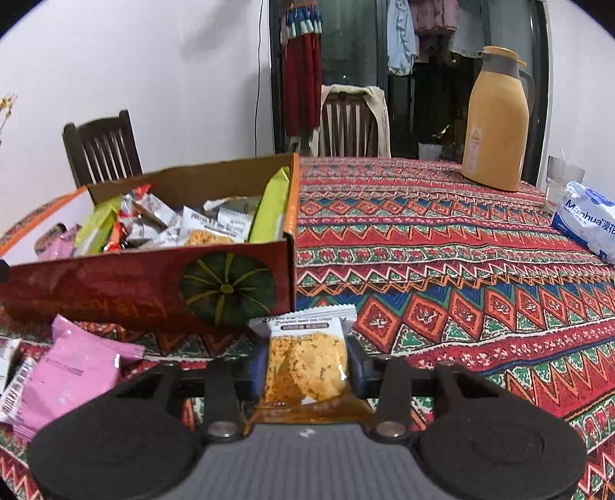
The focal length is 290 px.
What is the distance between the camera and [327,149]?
4.926ft

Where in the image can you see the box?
(115, 284)

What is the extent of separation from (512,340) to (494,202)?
0.35 meters

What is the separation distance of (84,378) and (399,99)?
337.0cm

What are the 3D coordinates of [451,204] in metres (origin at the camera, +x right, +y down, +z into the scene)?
(0.212, -0.108, 0.378)

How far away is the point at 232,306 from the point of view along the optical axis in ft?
0.55

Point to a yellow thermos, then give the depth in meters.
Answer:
(496, 123), 0.410 meters

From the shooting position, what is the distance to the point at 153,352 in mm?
171

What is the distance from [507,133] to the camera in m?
0.41

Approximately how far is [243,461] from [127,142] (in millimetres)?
1358

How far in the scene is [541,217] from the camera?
1.214ft

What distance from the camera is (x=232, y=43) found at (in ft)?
4.39

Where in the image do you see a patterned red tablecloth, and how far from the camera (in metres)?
(461, 269), 0.242 metres

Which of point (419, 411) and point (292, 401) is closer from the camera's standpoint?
point (292, 401)

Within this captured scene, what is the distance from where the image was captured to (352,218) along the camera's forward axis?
1.099ft

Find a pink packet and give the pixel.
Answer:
(69, 377)

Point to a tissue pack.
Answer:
(588, 219)

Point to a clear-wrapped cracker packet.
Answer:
(305, 362)

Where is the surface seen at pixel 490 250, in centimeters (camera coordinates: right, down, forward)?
(20.0, -3.0, 26.9)

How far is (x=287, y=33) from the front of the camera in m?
1.07

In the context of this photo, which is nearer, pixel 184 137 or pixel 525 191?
pixel 525 191

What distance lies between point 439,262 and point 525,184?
559mm
